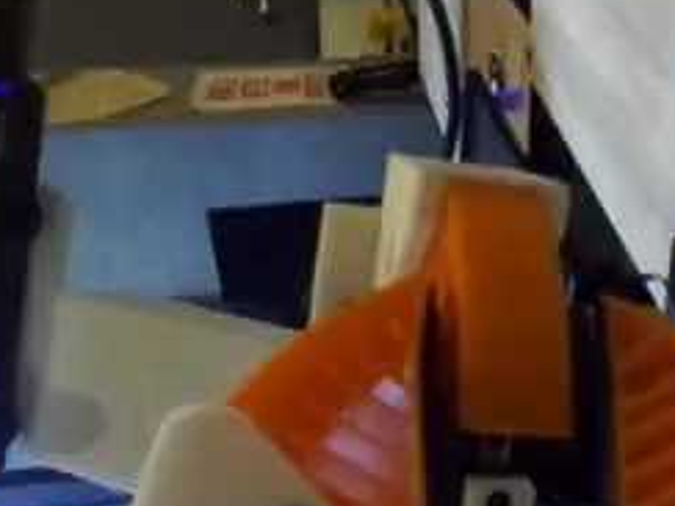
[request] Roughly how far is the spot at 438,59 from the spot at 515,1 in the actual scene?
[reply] 3.6 feet
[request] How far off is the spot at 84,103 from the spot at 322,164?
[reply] 2.5 feet
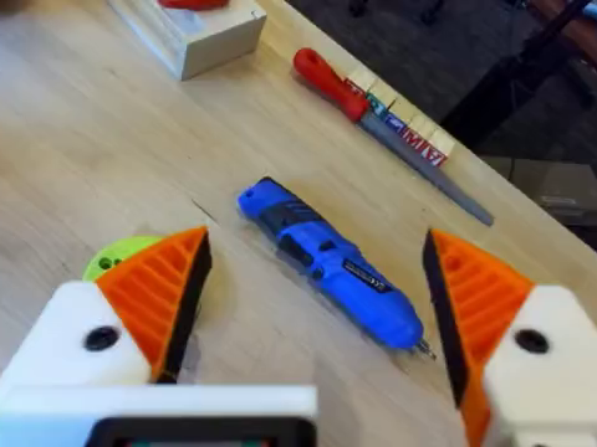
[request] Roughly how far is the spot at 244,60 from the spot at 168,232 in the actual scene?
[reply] 0.8 feet
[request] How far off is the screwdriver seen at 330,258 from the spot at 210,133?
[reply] 0.6 feet
